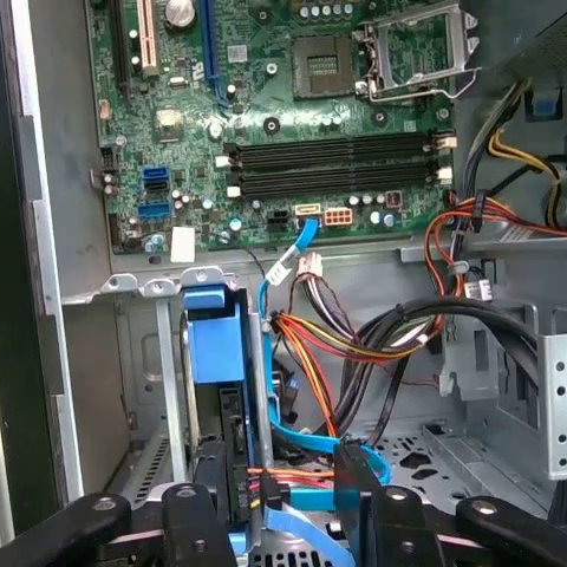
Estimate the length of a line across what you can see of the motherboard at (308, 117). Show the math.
Real size ≈ 25.1 cm
Opposite edges: (99, 128), (451, 110)
Size in pixels = √((451 − 99)² + (128 − 110)²) = 352 px
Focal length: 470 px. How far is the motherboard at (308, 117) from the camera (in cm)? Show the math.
Distance from the camera = focal length × real size ÷ size in pixels = 470 × 25.1 ÷ 352 = 33.5 cm
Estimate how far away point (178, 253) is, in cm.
28.1
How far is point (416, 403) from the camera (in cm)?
35.9
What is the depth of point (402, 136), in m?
0.33
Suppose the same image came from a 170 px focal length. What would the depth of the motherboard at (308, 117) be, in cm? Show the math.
Distance from the camera = focal length × real size ÷ size in pixels = 170 × 25.1 ÷ 352 = 12.1 cm
